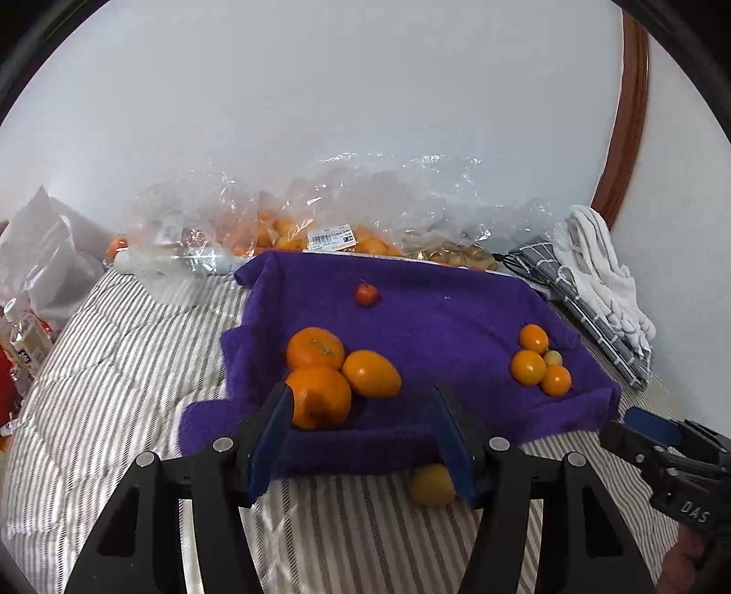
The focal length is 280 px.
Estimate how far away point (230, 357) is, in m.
0.165
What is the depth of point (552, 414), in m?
0.167
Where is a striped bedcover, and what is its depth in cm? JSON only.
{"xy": [128, 363], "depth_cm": 17.1}
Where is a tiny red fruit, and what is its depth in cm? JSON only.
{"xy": [366, 294], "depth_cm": 27.5}
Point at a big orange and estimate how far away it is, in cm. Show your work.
Position in the image: (313, 345)
Edge pixels: (286, 348), (343, 348)
Size in pixels = 343 - 286 = 57 px
Actual size ≈ 3.9 cm
Depth = focal length · actual size / size in pixels = 280 · 3.9 / 57 = 19.2 cm
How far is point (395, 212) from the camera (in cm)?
36.7
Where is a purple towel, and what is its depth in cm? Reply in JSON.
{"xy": [445, 324], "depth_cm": 28.1}
